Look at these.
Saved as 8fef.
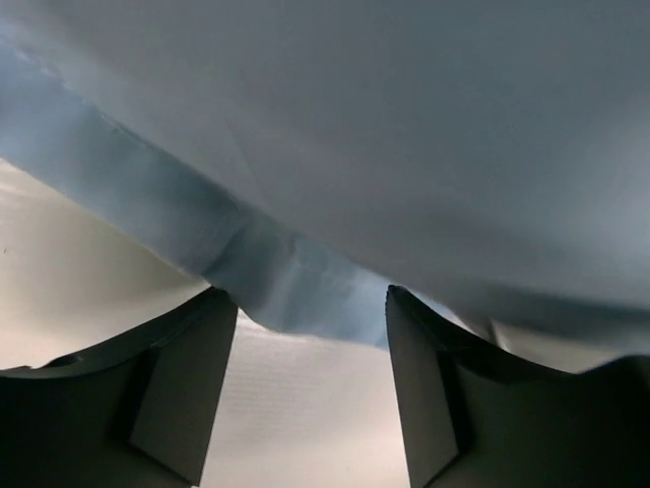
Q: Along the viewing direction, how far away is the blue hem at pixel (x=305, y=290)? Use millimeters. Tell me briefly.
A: Close to 170 mm.
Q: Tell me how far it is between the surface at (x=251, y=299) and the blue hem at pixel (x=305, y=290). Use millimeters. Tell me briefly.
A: ~24 mm
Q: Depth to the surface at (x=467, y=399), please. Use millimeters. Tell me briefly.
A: Maybe 67 mm.
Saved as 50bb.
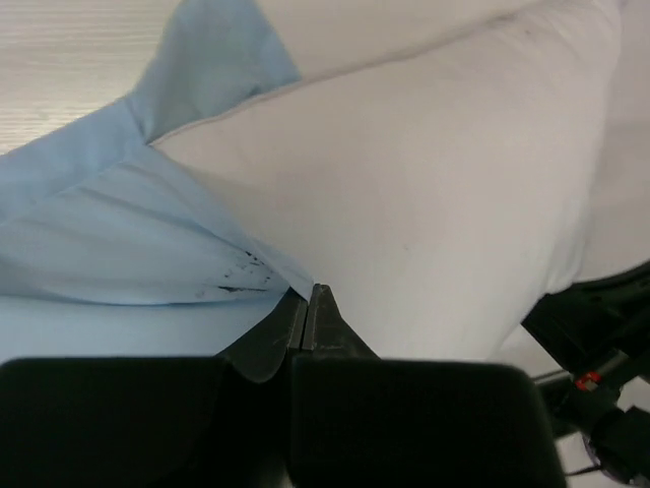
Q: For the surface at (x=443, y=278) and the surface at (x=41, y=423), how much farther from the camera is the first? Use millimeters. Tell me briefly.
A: Around 317 mm, I think.
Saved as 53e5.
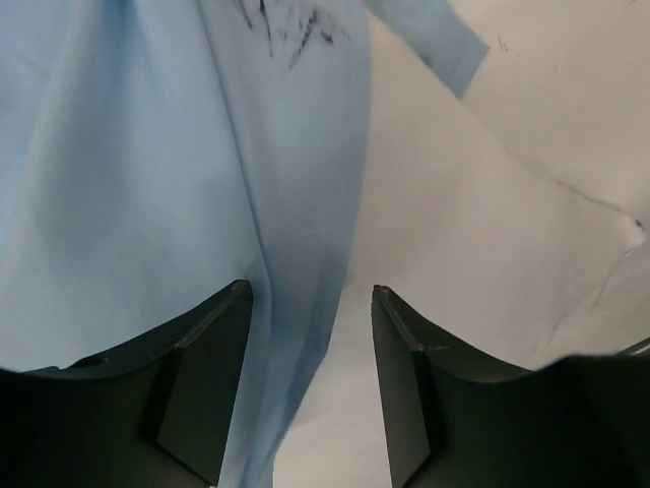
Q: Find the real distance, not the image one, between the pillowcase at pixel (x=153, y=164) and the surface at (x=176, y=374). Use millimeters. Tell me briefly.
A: Around 107 mm.
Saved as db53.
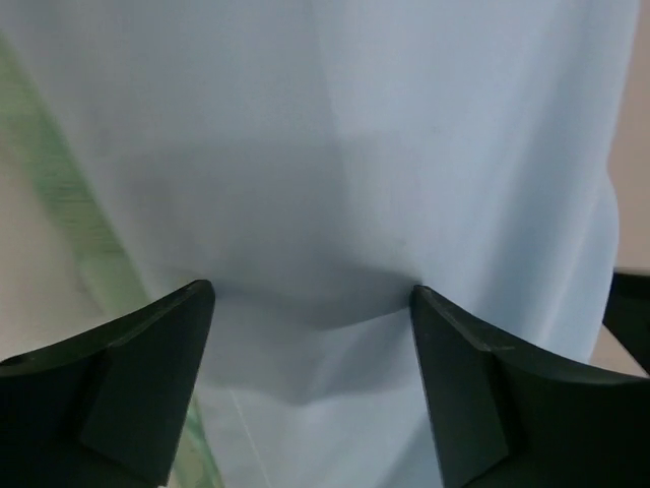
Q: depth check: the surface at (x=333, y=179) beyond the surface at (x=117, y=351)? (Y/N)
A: Y
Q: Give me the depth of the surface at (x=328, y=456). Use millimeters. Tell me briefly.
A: 180 mm.
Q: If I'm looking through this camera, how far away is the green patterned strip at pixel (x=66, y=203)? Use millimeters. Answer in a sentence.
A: It's 123 mm away.
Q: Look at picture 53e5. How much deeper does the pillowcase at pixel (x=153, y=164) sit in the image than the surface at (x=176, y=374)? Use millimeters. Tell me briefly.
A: By about 81 mm.
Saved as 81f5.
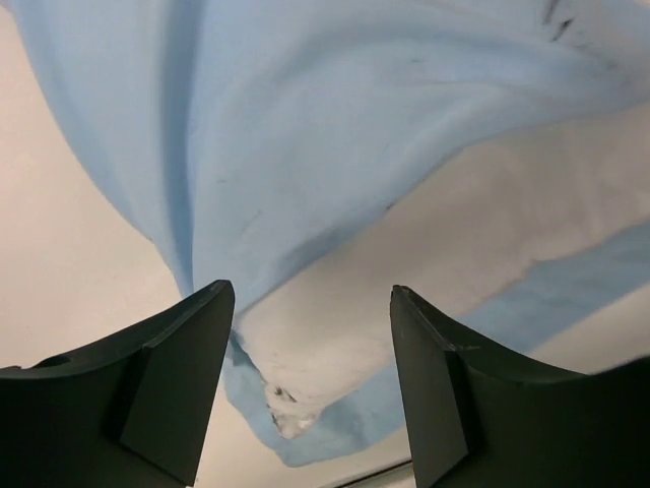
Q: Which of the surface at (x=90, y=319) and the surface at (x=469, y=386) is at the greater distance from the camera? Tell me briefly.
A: Looks like the surface at (x=90, y=319).
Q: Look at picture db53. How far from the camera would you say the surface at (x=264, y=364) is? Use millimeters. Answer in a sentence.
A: Its depth is about 157 mm.
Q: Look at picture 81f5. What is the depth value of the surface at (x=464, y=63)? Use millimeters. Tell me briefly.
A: Roughly 167 mm.
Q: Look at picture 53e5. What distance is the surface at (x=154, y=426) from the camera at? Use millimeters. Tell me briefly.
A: Close to 69 mm.
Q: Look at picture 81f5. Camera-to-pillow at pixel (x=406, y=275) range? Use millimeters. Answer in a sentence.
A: That's 217 mm.
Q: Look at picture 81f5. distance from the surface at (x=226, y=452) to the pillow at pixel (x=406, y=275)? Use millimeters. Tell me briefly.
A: Around 328 mm.
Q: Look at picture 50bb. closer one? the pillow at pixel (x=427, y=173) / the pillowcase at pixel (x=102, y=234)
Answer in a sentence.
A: That's the pillowcase.
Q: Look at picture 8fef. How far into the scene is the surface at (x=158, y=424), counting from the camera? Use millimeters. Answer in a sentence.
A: That's 85 mm.
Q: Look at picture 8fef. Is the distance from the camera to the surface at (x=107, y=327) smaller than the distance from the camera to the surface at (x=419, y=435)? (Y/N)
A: N
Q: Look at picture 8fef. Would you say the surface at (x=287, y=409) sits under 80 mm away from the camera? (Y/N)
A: N
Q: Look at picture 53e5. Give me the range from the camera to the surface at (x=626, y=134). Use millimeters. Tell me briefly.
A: 365 mm, roughly.
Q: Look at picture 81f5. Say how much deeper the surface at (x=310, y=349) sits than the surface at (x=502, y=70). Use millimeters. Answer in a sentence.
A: Depth difference is 81 mm.
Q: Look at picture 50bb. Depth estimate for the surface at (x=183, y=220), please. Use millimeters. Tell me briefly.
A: Maybe 280 mm.
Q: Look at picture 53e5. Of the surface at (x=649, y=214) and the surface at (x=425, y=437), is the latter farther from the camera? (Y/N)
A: N
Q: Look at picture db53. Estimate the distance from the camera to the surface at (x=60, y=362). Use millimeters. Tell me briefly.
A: 75 mm or so.
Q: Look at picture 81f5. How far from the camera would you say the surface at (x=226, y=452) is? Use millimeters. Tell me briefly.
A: Estimated at 425 mm.
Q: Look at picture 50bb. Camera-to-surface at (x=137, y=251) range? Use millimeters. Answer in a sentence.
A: I'd say 277 mm.
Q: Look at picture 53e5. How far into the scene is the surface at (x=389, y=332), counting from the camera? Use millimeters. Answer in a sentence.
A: It's about 111 mm away.
